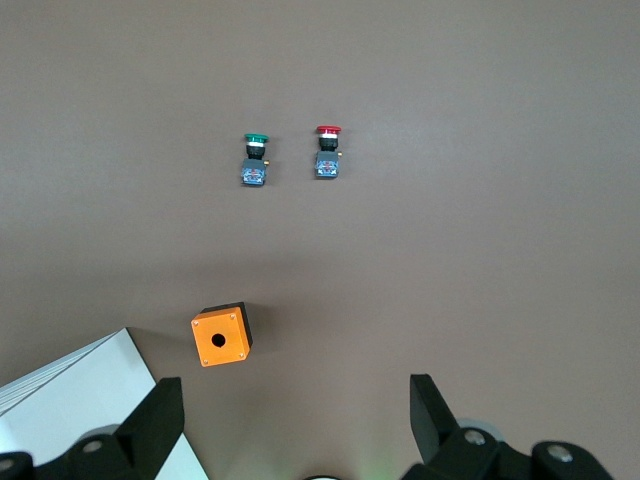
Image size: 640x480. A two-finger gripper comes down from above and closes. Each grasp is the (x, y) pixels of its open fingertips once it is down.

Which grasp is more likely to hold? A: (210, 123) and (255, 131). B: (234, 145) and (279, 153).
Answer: B

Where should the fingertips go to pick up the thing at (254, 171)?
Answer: [[240, 157], [275, 162]]

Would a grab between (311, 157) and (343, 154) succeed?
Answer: Yes

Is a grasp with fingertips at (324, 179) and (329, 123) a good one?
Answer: Yes

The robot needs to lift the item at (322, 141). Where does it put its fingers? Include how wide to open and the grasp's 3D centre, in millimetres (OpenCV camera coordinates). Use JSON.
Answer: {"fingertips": [[311, 151], [344, 153]], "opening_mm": 52, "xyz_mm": [9, -142, 615]}

